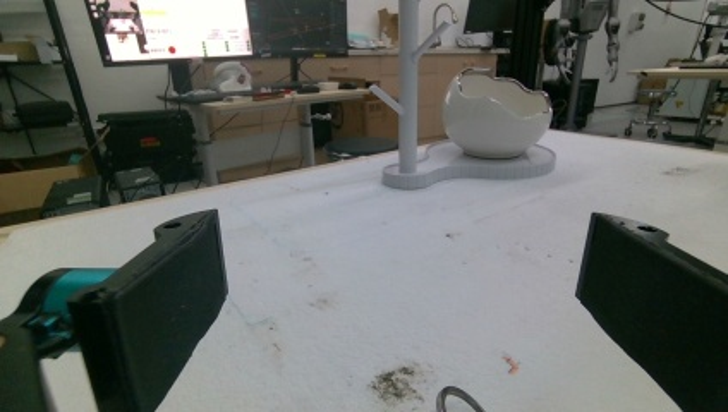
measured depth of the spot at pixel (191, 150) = 217.9 cm
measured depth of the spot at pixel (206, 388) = 15.8 cm
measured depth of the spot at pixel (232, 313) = 20.9 cm
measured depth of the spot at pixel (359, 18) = 294.1 cm
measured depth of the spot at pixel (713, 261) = 26.3 cm
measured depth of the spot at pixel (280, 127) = 239.7 cm
